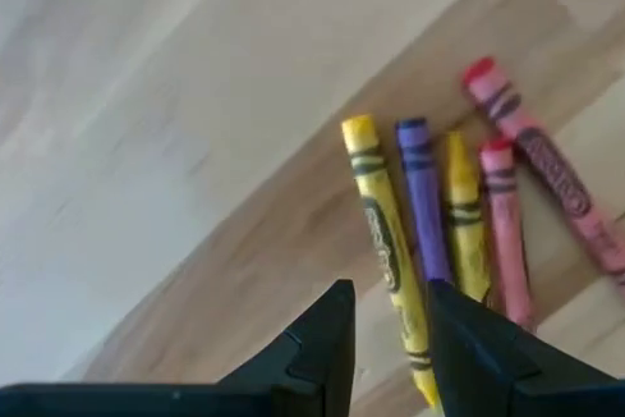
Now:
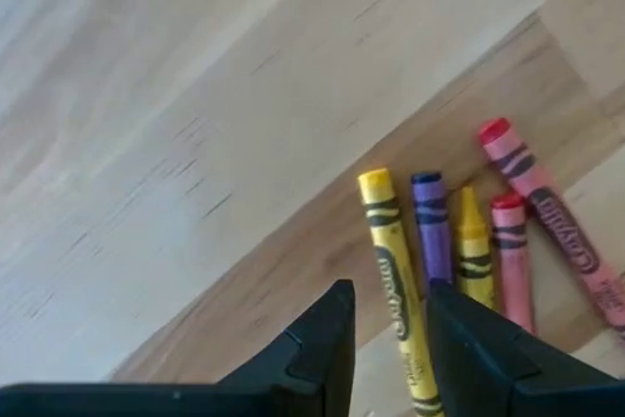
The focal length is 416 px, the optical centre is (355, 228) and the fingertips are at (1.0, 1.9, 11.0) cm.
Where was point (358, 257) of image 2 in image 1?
[346, 210]
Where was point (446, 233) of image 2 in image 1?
[434, 179]
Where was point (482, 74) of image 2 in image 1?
[464, 14]
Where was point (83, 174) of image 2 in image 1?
[64, 135]
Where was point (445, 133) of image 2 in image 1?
[428, 76]
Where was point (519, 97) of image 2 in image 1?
[504, 34]
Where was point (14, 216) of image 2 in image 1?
out of view
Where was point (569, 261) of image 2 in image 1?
[561, 204]
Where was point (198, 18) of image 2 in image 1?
out of view
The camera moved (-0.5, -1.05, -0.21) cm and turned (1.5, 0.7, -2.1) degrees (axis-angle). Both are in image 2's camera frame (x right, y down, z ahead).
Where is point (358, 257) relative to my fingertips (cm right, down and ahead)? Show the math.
Match in image 1: (346, 210)
Lens distortion: small
Corrected for the turn = (346, 210) rotated by (-1.5, -0.7, 2.1) degrees = (341, 220)
Parallax in y = 220 - 257 = -37 px
Pixels from centre = 220 - 228 = -8 px
Depth = (focal length · move down - pixels from centre · move ahead) / parallax = (416 · (-1.05) - (-8) · (-0.21)) / (-37) = (-436.8 - 1.68) / (-37) = -438.48 / (-37) = 11.9 cm
Right of the camera = (x - centre x) · depth / focal length = (358 - 355) · 11.9 / 416 = 0.1 cm
Down from the camera = (y - centre y) · depth / focal length = (257 - 228) · 11.9 / 416 = 0.8 cm
Offset = (right, down, depth) - fingertips = (0.1, 0.8, 11.9) - (1.0, 1.9, 11.0) = (-0.9, -1.1, 0.9) cm
If I closed now, would that point be between the fingertips? maybe
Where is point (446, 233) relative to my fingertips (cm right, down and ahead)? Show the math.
Match in image 1: (434, 179)
Lens distortion: small
Corrected for the turn = (434, 179) rotated by (-1.5, -0.7, 2.1) degrees = (430, 193)
Parallax in y = 193 - 233 = -40 px
Pixels from centre = 193 - 228 = -35 px
Depth = (focal length · move down - pixels from centre · move ahead) / parallax = (416 · (-1.05) - (-35) · (-0.21)) / (-40) = (-436.8 - 7.35) / (-40) = -444.15 / (-40) = 11.1 cm
Right of the camera = (x - centre x) · depth / focal length = (446 - 355) · 11.1 / 416 = 2.4 cm
Down from the camera = (y - centre y) · depth / focal length = (233 - 228) · 11.1 / 416 = 0.1 cm
Offset = (right, down, depth) - fingertips = (2.4, 0.1, 11.1) - (1.0, 1.9, 11.0) = (1.4, -1.8, 0.1) cm
If I closed now, would that point be between the fingertips? maybe
